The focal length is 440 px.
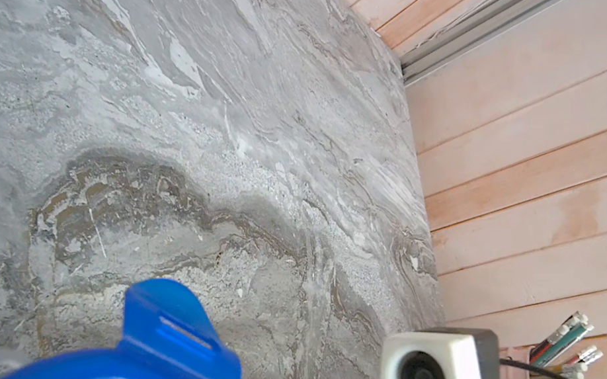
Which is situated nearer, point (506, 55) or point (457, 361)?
point (457, 361)

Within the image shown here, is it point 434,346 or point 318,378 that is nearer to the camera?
point 434,346

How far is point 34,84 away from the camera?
0.779 ft

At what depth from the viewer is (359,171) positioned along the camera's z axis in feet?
1.604

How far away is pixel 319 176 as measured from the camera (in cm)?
42.4

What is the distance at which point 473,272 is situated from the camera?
633mm

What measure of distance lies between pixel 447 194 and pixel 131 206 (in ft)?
1.723

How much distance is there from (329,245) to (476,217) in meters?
0.333

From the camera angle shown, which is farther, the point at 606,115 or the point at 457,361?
the point at 606,115

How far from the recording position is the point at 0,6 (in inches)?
9.39

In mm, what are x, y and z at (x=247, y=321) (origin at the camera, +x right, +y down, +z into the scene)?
(-39, 86, 296)

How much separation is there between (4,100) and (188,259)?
12.2 cm

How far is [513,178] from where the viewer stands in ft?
2.072

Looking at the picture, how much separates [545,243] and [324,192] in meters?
0.347

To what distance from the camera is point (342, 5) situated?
0.582m

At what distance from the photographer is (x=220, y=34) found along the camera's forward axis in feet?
1.226

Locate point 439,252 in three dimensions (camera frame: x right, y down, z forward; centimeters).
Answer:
(20.2, 9.3, 66.6)

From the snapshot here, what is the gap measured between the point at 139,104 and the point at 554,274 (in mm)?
536

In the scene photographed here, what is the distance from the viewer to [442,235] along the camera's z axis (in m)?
0.670

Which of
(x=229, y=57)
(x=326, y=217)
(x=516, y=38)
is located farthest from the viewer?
(x=516, y=38)

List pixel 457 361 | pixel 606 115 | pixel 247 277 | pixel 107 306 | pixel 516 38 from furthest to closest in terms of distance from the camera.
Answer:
pixel 516 38
pixel 606 115
pixel 247 277
pixel 107 306
pixel 457 361

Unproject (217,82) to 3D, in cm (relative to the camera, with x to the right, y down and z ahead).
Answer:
(-6.6, -7.2, 35.1)

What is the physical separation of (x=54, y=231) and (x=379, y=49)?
20.32 inches
